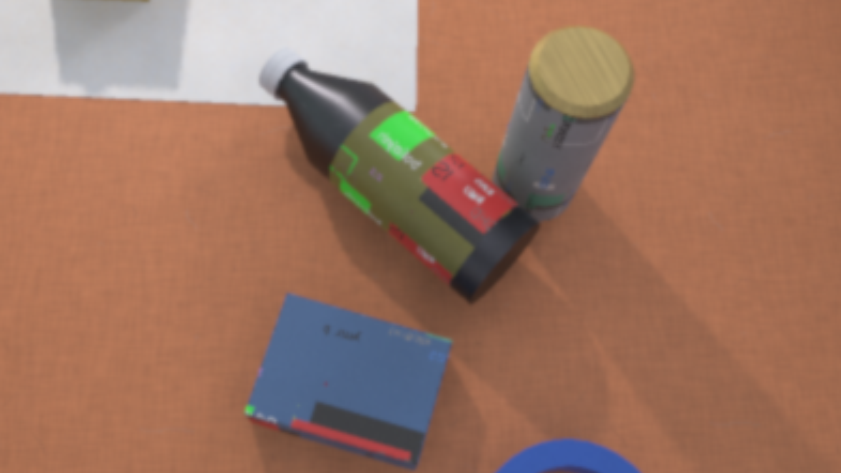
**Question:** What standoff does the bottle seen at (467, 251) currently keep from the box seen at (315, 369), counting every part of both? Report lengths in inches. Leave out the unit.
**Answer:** 1.0

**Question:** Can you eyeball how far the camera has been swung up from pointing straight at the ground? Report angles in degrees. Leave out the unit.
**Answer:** 23

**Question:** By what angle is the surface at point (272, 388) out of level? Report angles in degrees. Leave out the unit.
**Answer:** 0

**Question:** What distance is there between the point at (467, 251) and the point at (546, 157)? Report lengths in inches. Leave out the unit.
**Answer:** 2.6

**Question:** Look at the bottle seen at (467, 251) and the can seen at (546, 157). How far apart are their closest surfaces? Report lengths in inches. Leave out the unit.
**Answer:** 0.3

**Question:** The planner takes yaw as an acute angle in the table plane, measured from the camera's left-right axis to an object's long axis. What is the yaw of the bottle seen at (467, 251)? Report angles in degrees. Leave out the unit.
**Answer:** 42

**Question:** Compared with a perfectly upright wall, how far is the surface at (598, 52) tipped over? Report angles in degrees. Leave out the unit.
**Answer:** 90

